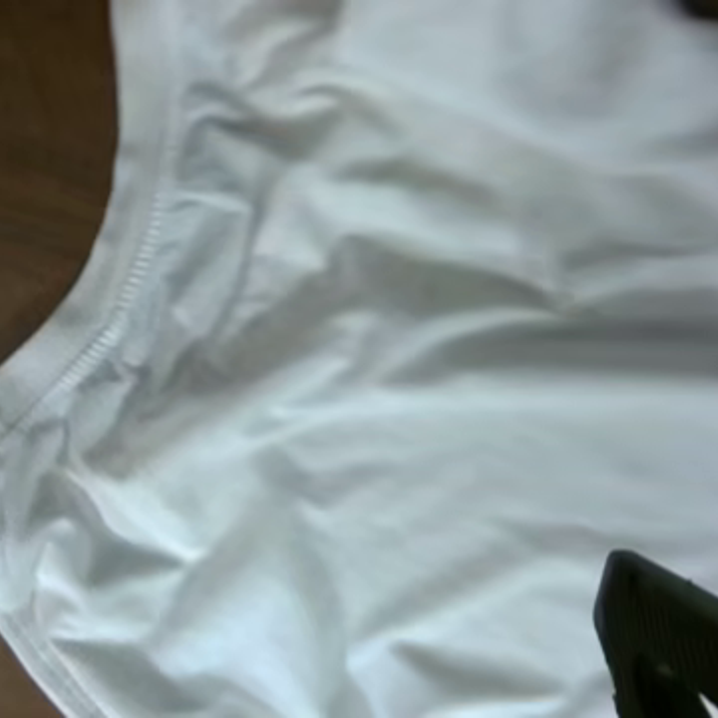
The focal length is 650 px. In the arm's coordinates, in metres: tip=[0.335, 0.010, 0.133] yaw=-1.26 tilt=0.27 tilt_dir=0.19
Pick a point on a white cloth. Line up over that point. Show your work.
White cloth: pixel (483, 330)
Where the gripper would land: (273, 378)
Offset right in the picture ≈ 0.076 m
Offset up in the picture ≈ 0.019 m
Picture right, in the arm's axes = (cos(yaw), sin(yaw)) = (cos(-1.26), sin(-1.26)) = (0.306, -0.952)
Picture up, in the arm's axes = (-sin(yaw), cos(yaw)) = (0.952, 0.306)
Move = offset right × picture right + offset up × picture up = 0.076 × (0.306, -0.952) + 0.019 × (0.952, 0.306) = (0.041, -0.067) m
Target = tip + move = (0.335, 0.010) + (0.041, -0.067) = (0.376, -0.057) m
Distance to move = √(0.041² + (-0.067)²) = 0.079 m
Lined up already (within 0.02 m)? 0.079 ≥ 0.02, so no
